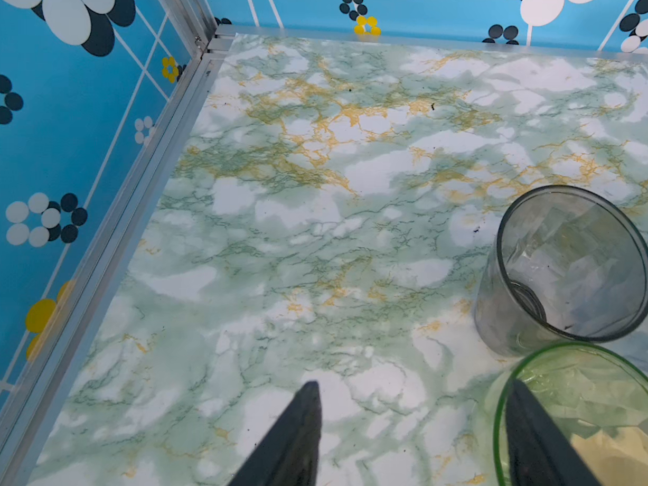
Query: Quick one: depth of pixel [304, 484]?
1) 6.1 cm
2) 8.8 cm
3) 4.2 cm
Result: 2
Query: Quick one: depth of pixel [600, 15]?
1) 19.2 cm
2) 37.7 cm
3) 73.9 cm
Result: 2
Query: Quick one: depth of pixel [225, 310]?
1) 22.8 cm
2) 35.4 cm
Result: 2
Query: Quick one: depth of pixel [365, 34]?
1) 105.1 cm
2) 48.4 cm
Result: 2
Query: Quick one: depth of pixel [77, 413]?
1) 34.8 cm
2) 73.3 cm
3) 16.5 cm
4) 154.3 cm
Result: 1
